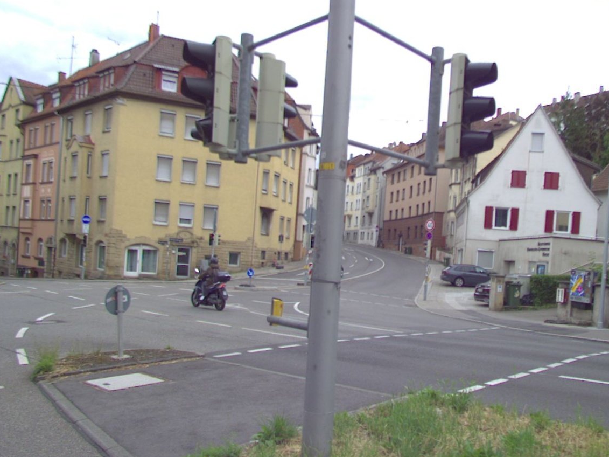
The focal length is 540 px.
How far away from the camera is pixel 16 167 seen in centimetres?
5479

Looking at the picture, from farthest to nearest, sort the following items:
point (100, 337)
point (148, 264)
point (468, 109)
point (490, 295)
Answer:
point (148, 264) → point (490, 295) → point (100, 337) → point (468, 109)

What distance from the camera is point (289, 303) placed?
2025 centimetres

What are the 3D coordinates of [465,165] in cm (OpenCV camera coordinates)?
(1769, -676, 5813)

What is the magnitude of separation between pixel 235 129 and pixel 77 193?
41.2m

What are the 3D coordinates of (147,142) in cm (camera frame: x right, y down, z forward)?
(-1122, -597, 4043)

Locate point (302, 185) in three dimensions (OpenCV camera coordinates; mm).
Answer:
(-123, -4277, 55315)

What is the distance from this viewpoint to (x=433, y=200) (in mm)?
67190

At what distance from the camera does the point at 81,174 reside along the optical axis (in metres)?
41.9

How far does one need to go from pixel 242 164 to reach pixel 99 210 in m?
11.0

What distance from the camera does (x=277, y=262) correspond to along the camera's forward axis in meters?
46.9

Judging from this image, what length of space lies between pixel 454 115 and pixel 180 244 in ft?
126

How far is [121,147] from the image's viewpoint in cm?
3986

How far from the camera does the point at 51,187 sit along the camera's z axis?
4793 cm

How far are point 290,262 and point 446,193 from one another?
1027 inches

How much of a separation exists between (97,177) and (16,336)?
34.0 meters

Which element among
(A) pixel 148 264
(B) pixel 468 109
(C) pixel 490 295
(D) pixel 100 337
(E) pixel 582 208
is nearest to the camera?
(B) pixel 468 109

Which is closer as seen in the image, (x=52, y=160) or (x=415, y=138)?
(x=415, y=138)

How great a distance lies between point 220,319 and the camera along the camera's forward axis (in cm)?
1311

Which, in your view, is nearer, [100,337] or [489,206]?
[100,337]

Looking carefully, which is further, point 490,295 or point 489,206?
point 489,206

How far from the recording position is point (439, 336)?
1098cm

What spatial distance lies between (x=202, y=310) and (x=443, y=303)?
13.9 metres
